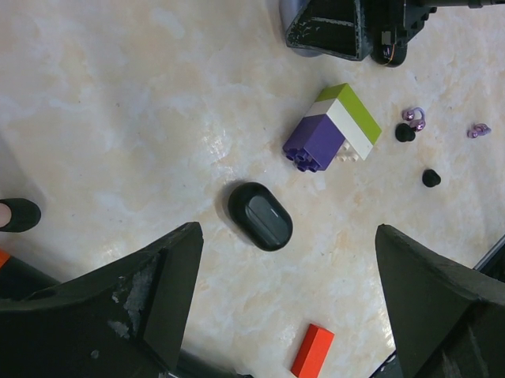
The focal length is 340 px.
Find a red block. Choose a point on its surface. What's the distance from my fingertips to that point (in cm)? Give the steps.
Where the fingertips would meet: pixel (286, 233), depth ≈ 14.9 cm
Red block: pixel (318, 338), depth ≈ 33.5 cm
Forward = object depth - fingertip depth = 33.5 - 14.9 = 18.6 cm
Right of the fingertips ≈ 3.2 cm
Down from the fingertips ≈ 12.8 cm
Distance = sqrt(forward^2 + right^2 + down^2) = sqrt(18.6^2 + 3.2^2 + 12.8^2) = 22.8 cm
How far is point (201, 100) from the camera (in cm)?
26.5
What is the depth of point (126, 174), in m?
0.24
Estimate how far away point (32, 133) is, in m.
0.21
